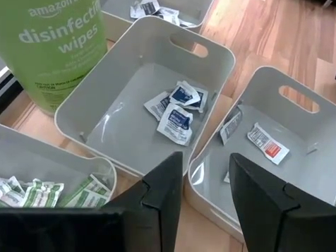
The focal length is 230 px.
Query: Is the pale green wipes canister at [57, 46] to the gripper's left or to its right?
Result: left
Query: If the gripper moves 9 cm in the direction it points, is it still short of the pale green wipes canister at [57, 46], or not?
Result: yes
